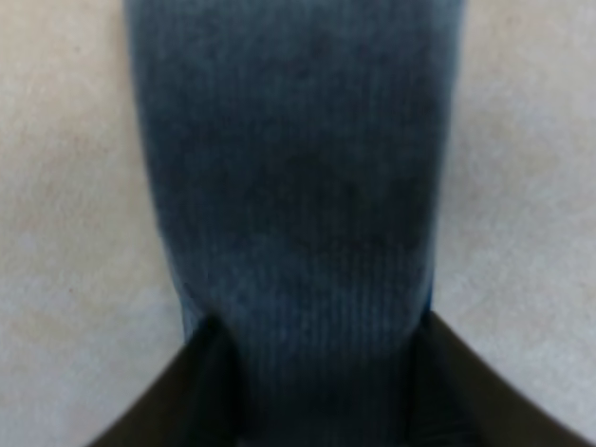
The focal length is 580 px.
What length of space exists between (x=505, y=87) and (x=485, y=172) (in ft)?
0.057

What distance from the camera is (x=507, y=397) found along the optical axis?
0.275 ft

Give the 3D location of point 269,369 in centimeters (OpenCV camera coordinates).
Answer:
(-0.6, 2.8, 11.1)

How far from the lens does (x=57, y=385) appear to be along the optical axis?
158 millimetres

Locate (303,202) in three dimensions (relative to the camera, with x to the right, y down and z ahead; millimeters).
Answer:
(1, -4, 102)

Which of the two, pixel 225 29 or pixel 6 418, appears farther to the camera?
pixel 6 418

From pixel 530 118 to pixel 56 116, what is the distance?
0.330 ft

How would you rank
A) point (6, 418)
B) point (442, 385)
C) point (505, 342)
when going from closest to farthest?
point (442, 385) < point (505, 342) < point (6, 418)

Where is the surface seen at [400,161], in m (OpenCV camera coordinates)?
(0.018, -0.011, 0.103)

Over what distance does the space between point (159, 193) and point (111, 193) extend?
2.8cm

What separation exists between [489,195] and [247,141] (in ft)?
0.176

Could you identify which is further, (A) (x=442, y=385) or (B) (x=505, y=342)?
(B) (x=505, y=342)

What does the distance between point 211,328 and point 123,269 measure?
42 mm

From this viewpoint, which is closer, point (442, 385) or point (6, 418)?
point (442, 385)

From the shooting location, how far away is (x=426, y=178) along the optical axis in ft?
0.348

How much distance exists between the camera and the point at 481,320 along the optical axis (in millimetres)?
133

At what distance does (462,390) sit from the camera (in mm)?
86

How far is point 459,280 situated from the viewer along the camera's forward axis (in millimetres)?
130

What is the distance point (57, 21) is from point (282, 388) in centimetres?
8.8

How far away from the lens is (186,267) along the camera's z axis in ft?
0.370

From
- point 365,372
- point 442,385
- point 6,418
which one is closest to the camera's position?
point 442,385

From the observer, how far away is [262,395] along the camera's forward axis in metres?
0.113

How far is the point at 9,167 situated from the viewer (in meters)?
0.136
